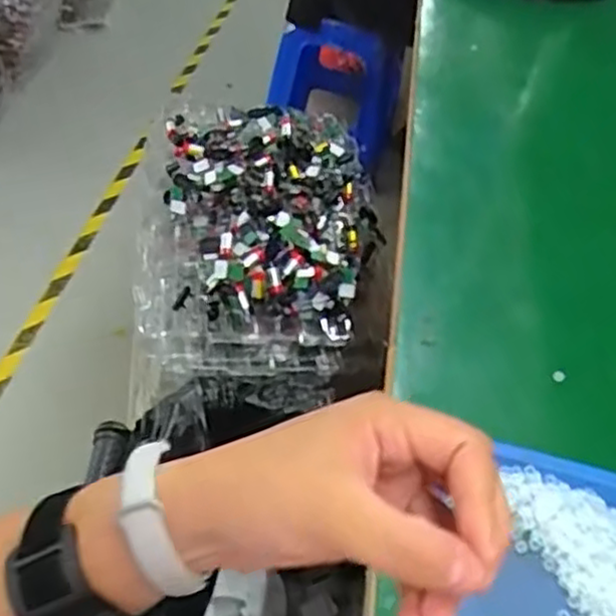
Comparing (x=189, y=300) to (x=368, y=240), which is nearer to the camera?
(x=189, y=300)

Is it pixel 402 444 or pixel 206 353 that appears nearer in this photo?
pixel 402 444

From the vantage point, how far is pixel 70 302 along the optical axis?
5.053ft

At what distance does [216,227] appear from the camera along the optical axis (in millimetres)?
981

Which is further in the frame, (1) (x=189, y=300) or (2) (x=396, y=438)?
(1) (x=189, y=300)

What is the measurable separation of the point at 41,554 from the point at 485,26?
107.4 cm

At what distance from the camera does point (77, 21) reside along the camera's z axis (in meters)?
2.542

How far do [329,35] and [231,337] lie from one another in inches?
53.10

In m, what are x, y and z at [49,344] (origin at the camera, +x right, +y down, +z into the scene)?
(-0.543, 0.076, 1.553)

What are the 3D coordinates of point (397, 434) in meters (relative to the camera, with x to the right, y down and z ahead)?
(0.035, 0.050, 0.305)

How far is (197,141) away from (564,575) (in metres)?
0.790

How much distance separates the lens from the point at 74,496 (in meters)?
0.335

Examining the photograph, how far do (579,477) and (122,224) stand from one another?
4.358 ft

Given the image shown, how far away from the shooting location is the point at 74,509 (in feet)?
1.077

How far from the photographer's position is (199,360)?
0.846 metres

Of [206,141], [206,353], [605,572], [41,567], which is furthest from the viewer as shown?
[206,141]

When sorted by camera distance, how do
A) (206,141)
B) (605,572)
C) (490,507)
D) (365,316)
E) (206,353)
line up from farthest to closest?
(206,141), (365,316), (206,353), (605,572), (490,507)

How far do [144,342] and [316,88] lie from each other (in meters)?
1.520

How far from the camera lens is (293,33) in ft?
6.216

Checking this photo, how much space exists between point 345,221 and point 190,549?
70.7 cm

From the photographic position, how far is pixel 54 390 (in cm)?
156.9

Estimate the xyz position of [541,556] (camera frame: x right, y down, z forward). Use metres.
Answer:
(0.144, 0.154, 0.485)

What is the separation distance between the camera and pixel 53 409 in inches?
62.86
